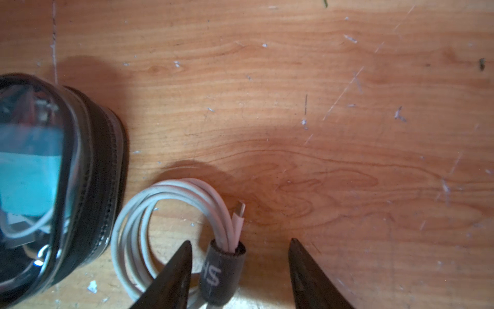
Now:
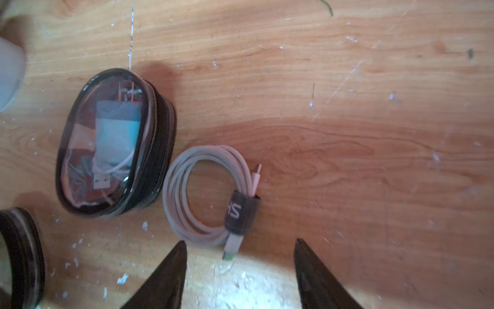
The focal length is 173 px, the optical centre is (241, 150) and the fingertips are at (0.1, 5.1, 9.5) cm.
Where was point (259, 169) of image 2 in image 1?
[242, 210]
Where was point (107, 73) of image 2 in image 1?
[4, 79]
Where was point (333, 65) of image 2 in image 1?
[329, 72]
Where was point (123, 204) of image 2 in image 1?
[49, 280]
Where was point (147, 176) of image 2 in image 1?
[86, 231]
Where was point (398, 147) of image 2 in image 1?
[404, 176]
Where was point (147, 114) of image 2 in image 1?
[74, 145]
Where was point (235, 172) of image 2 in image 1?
[210, 217]
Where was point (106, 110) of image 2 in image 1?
[10, 139]
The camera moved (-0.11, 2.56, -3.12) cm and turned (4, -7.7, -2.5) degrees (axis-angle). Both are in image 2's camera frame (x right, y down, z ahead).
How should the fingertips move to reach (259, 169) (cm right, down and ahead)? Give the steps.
In image 1: (242, 210)
Lens distortion: small
Without the rotation = (242, 210) rotated by (-4, 7.7, 2.5) degrees = (263, 225)
Parallax in y = 225 - 169 = 56 px
Pixels from centre = 225 - 150 = 75 px
Depth = (focal length × move down - pixels from centre × move ahead) / parallax = (173 × 2.56 - 75 × (-3.12)) / 56 = (442.88 - (-234)) / 56 = 676.88 / 56 = 12.1 cm
Right of the camera = (x - centre x) × depth / focal length = (259 - 241) × 12.1 / 173 = 1.3 cm
Down from the camera = (y - centre y) × depth / focal length = (169 - 150) × 12.1 / 173 = 1.3 cm
Offset = (right, down, depth) - fingertips = (1.3, 1.3, 12.1) - (0.1, 5.1, 9.5) = (1.2, -3.8, 2.6) cm
Would closing now pinch that exact spot? no
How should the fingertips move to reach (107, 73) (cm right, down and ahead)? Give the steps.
In image 1: (4, 79)
Lens distortion: small
Without the rotation = (4, 79) rotated by (-4, 7.7, 2.5) degrees = (68, 94)
Parallax in x = 68 - 107 = -39 px
Pixels from centre = 68 - 241 = -173 px
Depth = (focal length × move right - pixels from centre × move ahead) / parallax = (173 × (-0.11) - (-173) × (-3.12)) / (-39) = (-19.03 - 539.76) / (-39) = -558.79 / (-39) = 14.3 cm
Right of the camera ≈ -11.1 cm
Down from the camera ≈ -6.0 cm
Offset = (right, down, depth) - fingertips = (-11.1, -6.0, 14.3) - (0.1, 5.1, 9.5) = (-11.2, -11.1, 4.8) cm
Would closing now pinch that exact spot? no
